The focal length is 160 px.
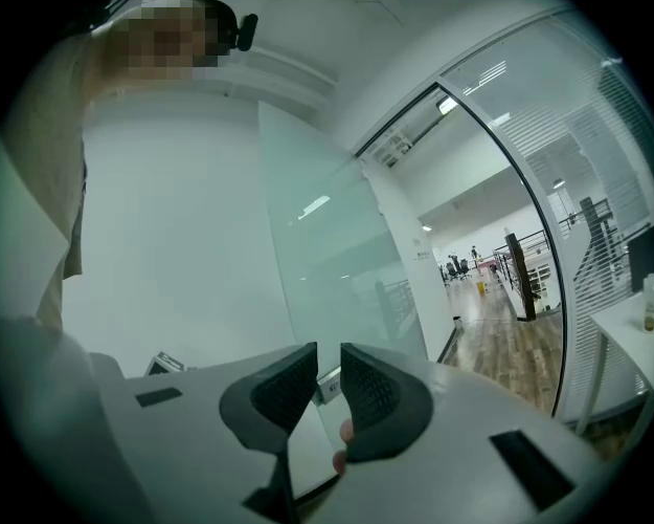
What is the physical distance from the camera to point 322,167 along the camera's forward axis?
785mm

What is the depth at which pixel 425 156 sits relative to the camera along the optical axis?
211.8 centimetres

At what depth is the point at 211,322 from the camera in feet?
0.957

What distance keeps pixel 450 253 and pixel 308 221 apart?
3.809m

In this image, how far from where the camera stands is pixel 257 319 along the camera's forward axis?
34.9cm

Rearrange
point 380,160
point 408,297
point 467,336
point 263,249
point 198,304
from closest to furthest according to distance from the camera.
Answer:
point 198,304, point 263,249, point 408,297, point 467,336, point 380,160

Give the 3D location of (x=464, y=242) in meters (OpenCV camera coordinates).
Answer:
(2.953, -0.426, 2.773)

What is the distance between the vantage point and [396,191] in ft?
7.398

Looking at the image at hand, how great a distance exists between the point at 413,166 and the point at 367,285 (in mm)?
2765

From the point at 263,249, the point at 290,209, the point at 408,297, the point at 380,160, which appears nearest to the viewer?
the point at 263,249

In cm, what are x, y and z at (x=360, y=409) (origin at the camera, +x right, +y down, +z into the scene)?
(2.0, 8.7, 7.2)

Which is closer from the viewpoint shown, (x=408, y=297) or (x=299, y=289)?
(x=299, y=289)

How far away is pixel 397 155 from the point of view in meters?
2.387

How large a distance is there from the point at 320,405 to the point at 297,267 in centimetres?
38.9

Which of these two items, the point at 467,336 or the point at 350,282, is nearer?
the point at 350,282

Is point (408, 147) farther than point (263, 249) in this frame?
Yes

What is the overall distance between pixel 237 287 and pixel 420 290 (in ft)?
5.584

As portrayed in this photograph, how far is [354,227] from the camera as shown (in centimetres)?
75.2

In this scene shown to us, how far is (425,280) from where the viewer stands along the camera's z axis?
172.3 centimetres

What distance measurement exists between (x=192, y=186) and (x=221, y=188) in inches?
3.42

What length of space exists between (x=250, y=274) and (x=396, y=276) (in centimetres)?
76.6

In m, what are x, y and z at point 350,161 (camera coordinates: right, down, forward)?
(0.171, -0.746, 1.062)

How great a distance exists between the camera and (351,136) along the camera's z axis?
3.704 feet
